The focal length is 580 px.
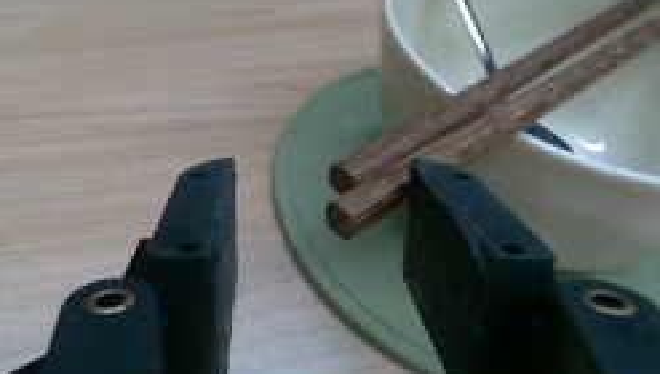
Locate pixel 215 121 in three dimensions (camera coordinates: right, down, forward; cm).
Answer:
(-4.6, -2.6, 22.6)

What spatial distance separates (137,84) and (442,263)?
182 mm

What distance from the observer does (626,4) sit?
194mm

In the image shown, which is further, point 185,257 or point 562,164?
point 562,164

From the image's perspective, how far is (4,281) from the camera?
162 mm

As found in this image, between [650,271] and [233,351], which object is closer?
[233,351]

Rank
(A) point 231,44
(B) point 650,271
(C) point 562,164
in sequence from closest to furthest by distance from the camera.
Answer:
(C) point 562,164 < (B) point 650,271 < (A) point 231,44

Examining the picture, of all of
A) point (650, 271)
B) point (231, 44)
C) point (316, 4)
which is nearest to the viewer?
point (650, 271)

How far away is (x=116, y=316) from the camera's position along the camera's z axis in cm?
6.3

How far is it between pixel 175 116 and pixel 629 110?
16.8 cm

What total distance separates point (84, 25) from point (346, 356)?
0.620ft

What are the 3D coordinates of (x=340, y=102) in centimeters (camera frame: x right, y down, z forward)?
(0.4, -3.5, 24.2)

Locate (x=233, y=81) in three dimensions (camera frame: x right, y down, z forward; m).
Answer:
(-0.042, -0.045, 0.244)

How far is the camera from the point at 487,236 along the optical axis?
78mm

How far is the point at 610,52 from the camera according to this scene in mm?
169

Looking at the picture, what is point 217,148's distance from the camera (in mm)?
216

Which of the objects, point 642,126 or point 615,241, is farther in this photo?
point 642,126

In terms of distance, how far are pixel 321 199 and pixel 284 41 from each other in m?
0.10

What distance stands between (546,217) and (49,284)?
14.0cm

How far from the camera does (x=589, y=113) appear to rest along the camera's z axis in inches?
9.03

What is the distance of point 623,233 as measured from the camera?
5.98 inches

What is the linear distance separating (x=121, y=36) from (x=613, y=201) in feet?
0.68

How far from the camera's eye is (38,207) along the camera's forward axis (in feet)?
0.60
